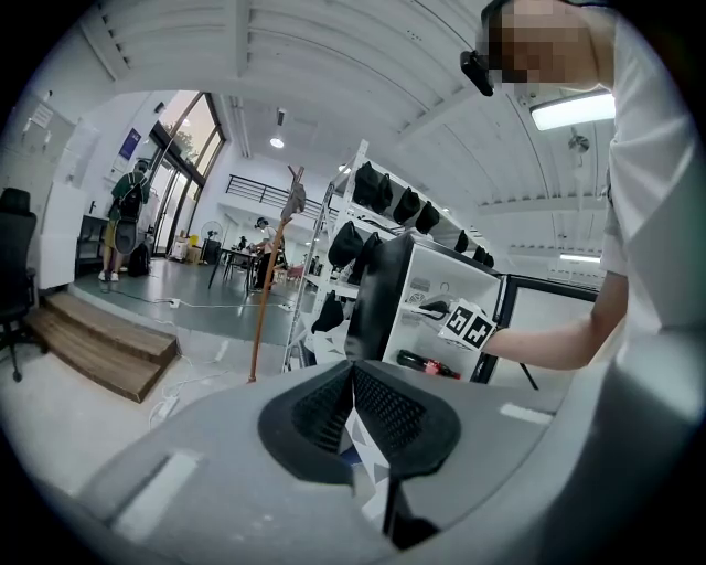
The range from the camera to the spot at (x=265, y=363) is 1.4 m.
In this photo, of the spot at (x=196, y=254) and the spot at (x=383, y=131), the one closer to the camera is the spot at (x=383, y=131).
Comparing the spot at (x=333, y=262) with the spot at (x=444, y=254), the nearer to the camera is the spot at (x=444, y=254).
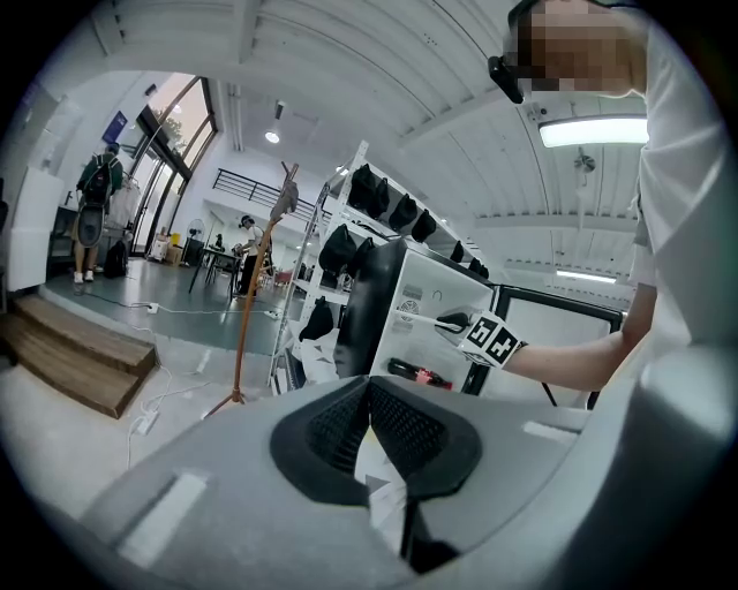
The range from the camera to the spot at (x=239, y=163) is 4.6 m.
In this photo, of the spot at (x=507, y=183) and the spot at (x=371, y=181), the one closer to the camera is the spot at (x=371, y=181).
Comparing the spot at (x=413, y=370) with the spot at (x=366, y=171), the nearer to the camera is the spot at (x=413, y=370).
